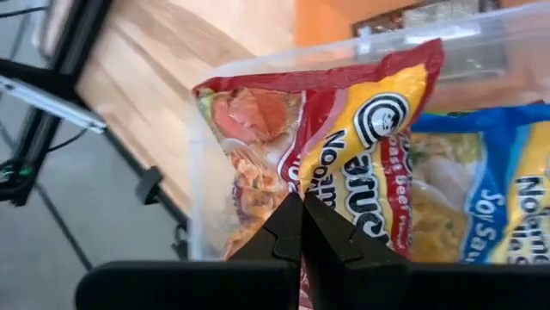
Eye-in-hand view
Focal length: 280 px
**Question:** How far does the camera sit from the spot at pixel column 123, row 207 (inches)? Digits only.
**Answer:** 61.5

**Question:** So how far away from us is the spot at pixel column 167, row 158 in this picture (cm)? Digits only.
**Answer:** 40.5

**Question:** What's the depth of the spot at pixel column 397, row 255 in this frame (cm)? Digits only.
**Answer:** 6.2

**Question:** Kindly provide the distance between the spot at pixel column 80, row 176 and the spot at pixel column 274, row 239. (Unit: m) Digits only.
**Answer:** 2.065

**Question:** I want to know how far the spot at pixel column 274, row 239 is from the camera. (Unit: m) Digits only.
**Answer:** 0.068

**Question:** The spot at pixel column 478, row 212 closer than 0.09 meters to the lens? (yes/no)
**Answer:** No

